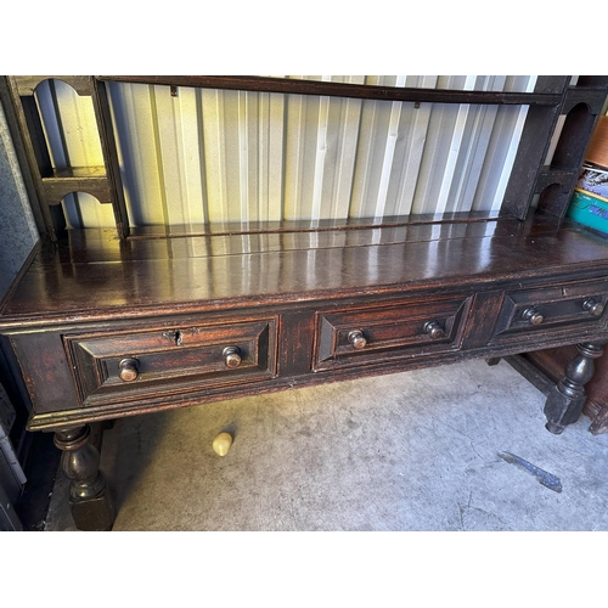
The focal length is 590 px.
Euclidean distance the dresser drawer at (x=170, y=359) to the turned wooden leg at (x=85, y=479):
43 cm
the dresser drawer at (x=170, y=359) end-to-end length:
46 cm
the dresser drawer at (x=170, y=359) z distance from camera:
134 cm
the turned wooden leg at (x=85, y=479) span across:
9 cm
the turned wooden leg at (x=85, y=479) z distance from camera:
149 cm
